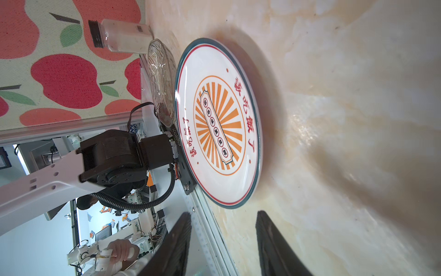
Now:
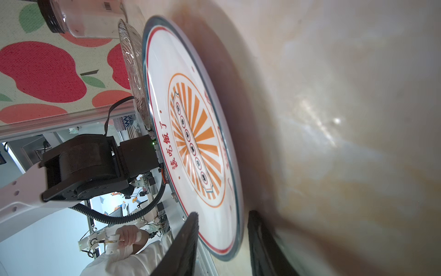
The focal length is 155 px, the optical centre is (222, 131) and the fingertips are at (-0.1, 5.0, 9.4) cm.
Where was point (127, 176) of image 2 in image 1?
[148, 167]
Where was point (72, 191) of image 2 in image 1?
[105, 175]
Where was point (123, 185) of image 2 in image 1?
[143, 175]
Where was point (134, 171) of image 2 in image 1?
[153, 164]
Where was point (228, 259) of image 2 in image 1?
[240, 205]
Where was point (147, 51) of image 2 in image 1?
[184, 62]
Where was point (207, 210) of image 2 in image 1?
[225, 180]
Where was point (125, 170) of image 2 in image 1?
[146, 162]
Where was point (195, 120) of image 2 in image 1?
[221, 107]
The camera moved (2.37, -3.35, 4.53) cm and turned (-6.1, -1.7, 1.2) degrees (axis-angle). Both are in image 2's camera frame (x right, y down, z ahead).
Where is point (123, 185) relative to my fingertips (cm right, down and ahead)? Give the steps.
Match in image 1: (143, 175)
Lens distortion: small
Without the rotation = (143, 175) rotated by (6.1, 1.7, -1.2) degrees = (151, 159)
Shift in x = 151 - 123 = 28 px
Pixels from centre = 151 - 222 = -71 px
Depth = (focal length * move right - pixels from centre * move ahead) / shift = (155 * 2.37 - (-71) * 4.53) / 28 = (367.35 - (-321.63)) / 28 = 688.98 / 28 = 24.6 cm
Right of the camera ≈ -15.9 cm
Down from the camera ≈ 7.9 cm
Offset = (right, down, depth) - fingertips = (-15.9, 7.9, 24.6) - (-0.1, 5.0, 9.4) = (-15.8, 2.9, 15.2) cm
Would closing now pinch that exact spot? no
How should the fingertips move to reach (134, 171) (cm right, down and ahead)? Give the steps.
Match in image 1: (153, 164)
Lens distortion: small
Without the rotation = (153, 164) rotated by (6.1, 1.7, -1.2) degrees = (160, 148)
Shift in x = 160 - 134 = 26 px
Pixels from centre = 160 - 222 = -62 px
Depth = (focal length * move right - pixels from centre * move ahead) / shift = (155 * 2.37 - (-62) * 4.53) / 26 = (367.35 - (-280.86)) / 26 = 648.21 / 26 = 24.9 cm
Right of the camera ≈ -14.3 cm
Down from the camera ≈ 6.0 cm
Offset = (right, down, depth) - fingertips = (-14.3, 6.0, 24.9) - (-0.1, 5.0, 9.4) = (-14.2, 1.0, 15.5) cm
Would closing now pinch that exact spot? no
